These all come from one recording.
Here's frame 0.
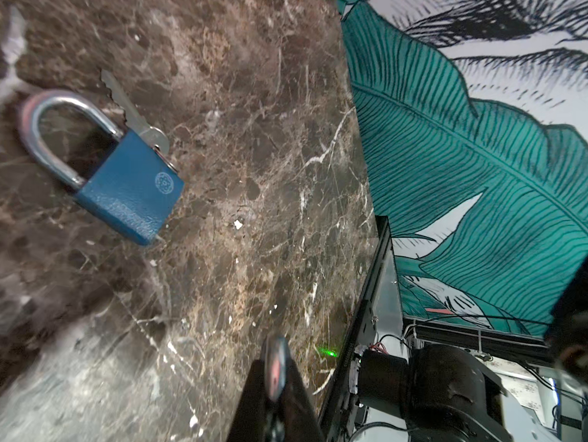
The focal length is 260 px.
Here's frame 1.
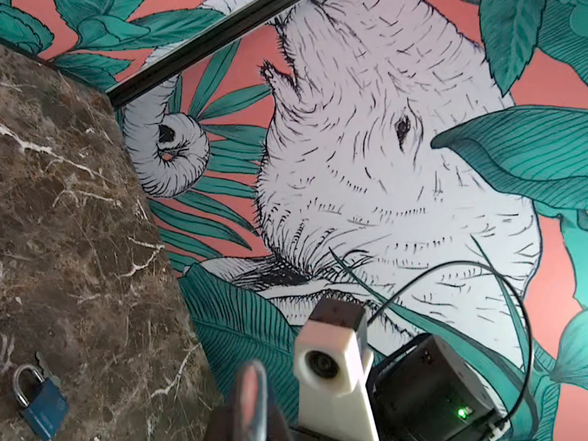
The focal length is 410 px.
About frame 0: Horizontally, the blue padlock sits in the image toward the left.
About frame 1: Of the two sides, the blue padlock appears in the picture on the left.
